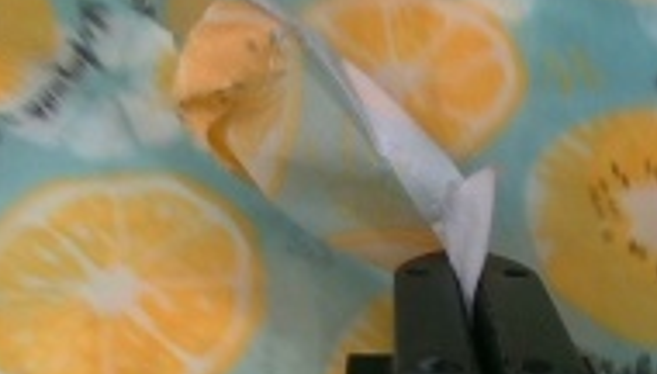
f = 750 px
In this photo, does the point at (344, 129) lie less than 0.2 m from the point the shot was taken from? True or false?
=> True.
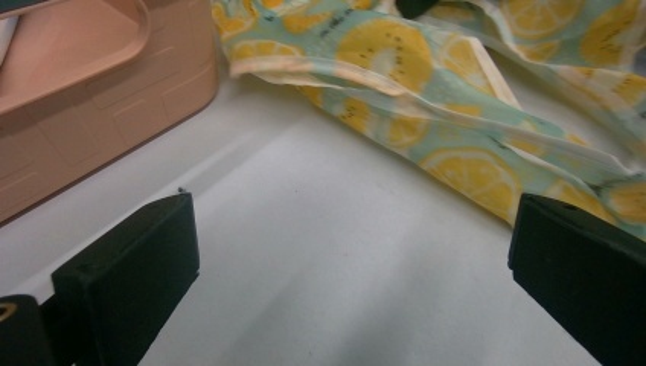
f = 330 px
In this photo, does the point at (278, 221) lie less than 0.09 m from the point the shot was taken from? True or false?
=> False.
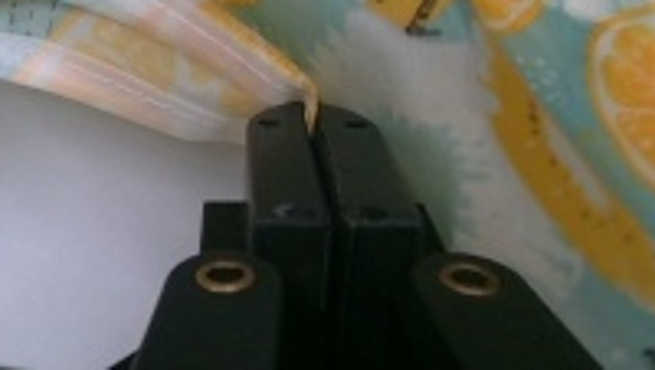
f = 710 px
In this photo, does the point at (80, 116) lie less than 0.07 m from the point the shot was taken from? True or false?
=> False.
